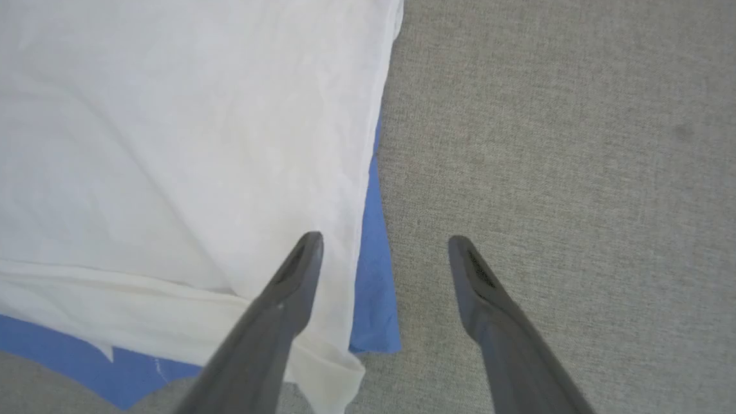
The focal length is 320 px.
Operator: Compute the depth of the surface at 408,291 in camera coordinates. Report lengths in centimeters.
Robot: 13.9 cm
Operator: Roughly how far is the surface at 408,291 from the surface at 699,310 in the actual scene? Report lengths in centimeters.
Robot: 12.3 cm
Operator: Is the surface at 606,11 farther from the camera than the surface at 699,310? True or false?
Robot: true
